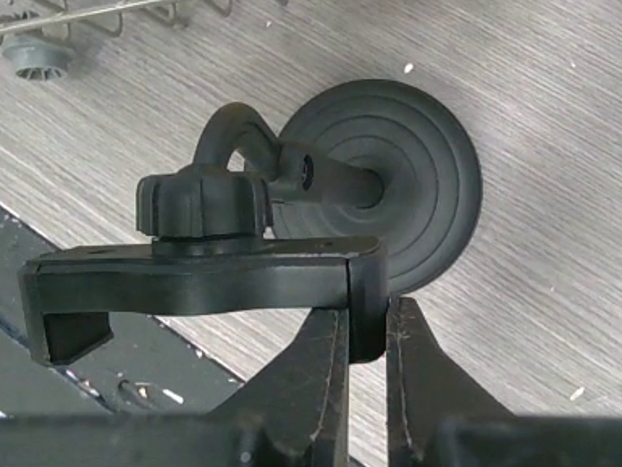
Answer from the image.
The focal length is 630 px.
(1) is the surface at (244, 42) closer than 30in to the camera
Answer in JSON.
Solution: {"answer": true}
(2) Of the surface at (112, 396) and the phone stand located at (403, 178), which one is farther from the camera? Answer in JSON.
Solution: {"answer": "surface at (112, 396)"}
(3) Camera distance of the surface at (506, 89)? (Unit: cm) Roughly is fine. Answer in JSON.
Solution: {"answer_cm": 31}
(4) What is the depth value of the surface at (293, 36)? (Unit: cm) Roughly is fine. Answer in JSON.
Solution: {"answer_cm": 34}
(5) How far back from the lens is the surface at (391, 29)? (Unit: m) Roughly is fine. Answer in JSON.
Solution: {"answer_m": 0.32}
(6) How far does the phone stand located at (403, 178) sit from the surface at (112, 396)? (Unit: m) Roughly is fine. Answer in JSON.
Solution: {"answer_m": 0.21}
